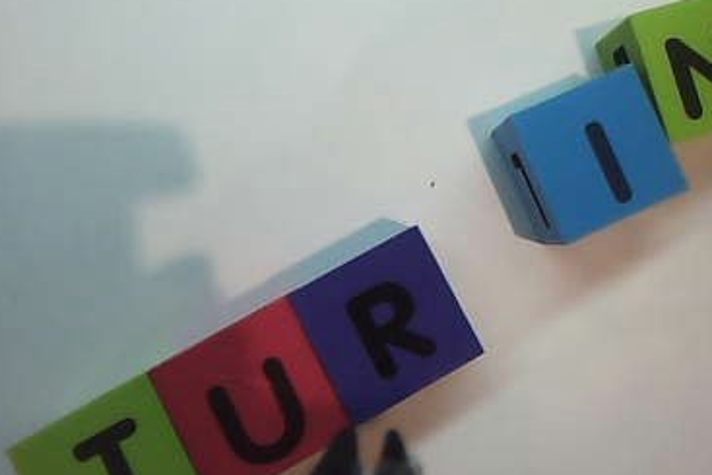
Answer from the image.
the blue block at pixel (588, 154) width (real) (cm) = 6.0
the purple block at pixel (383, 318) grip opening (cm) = 4.9
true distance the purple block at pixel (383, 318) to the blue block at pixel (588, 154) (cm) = 9.3
